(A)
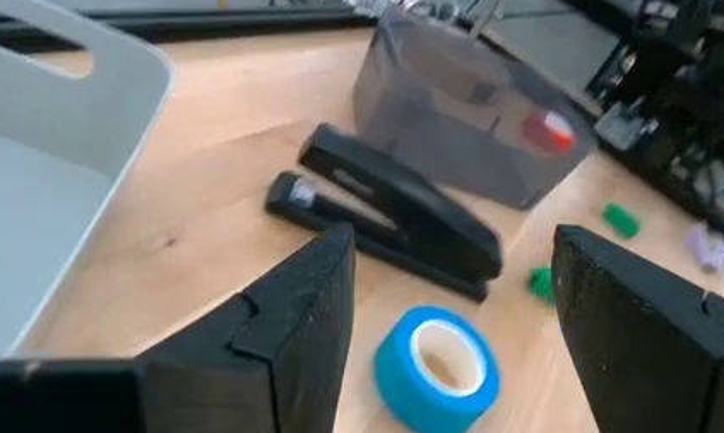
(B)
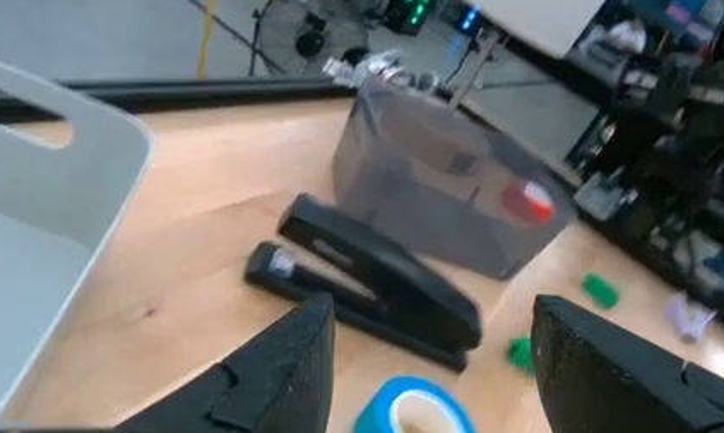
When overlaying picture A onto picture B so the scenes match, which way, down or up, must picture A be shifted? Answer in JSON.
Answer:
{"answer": "down"}
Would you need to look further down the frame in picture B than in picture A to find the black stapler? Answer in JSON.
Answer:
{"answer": "yes"}
